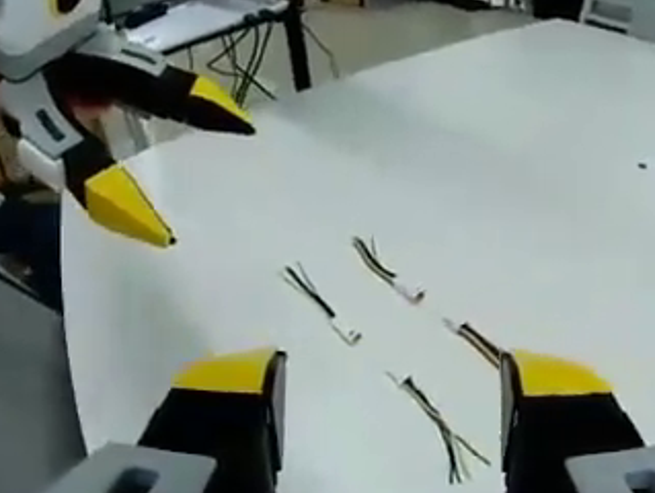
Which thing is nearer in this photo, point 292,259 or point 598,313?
point 598,313

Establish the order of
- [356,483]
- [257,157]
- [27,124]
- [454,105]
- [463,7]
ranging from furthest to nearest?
1. [463,7]
2. [454,105]
3. [257,157]
4. [356,483]
5. [27,124]

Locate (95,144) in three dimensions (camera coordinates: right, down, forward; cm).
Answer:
(-12.3, -4.7, 20.0)

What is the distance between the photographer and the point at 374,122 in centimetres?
56.8

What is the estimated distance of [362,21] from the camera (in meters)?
4.01

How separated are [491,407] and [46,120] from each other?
0.31m

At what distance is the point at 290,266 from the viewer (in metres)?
0.38

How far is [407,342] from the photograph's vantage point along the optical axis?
302 millimetres

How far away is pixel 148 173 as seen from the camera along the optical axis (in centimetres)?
55.1

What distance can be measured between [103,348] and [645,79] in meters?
0.89

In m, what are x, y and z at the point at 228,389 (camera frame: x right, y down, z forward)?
(-0.023, 0.034, 0.095)

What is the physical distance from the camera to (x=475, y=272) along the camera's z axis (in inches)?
13.38

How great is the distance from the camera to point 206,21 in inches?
23.79

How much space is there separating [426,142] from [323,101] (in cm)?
21.7

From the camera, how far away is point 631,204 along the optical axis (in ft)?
1.18

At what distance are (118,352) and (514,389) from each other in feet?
1.07

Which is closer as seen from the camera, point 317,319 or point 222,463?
point 222,463

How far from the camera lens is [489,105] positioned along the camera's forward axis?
1.852 feet

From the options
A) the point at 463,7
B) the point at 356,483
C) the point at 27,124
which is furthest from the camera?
the point at 463,7

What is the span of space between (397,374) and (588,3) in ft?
8.55

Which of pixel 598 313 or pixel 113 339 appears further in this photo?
pixel 113 339

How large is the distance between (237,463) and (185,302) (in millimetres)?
307

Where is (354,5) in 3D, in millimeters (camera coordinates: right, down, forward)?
(266, -2847, 4554)
